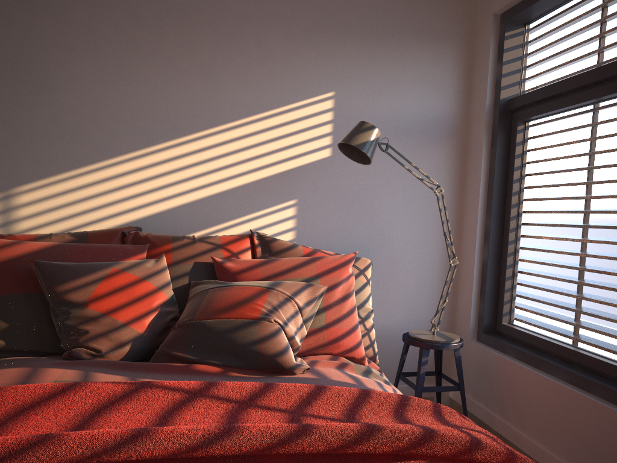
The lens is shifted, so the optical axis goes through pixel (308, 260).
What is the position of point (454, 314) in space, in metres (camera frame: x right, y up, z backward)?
(0.94, -0.35, -3.44)

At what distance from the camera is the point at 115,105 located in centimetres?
292

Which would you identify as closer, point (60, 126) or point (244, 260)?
point (244, 260)

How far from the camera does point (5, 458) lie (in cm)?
106

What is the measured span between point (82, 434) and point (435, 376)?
242 cm

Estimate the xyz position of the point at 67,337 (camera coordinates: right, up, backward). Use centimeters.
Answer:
(-96, -31, -212)

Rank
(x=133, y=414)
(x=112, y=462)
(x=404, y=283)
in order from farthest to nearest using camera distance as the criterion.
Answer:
(x=404, y=283), (x=133, y=414), (x=112, y=462)

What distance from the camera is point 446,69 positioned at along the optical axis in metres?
3.28

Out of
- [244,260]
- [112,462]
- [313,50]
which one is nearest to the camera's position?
[112,462]

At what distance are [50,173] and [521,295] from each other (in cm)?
270

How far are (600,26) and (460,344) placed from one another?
169 centimetres

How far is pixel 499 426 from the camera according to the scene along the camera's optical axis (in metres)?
2.90

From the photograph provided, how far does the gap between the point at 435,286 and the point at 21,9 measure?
2804 millimetres

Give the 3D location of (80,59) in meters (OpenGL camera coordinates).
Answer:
(-1.22, 1.08, -2.86)

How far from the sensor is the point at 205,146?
3030 millimetres

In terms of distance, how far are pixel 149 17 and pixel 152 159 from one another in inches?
30.0

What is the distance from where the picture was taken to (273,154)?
10.2ft

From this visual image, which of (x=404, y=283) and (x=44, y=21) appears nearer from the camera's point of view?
(x=44, y=21)

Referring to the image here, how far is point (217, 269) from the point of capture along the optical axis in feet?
8.65

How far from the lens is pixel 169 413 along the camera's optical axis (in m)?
1.40

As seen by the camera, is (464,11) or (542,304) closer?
(542,304)

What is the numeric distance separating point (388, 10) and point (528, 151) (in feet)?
3.84

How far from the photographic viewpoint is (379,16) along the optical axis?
125 inches
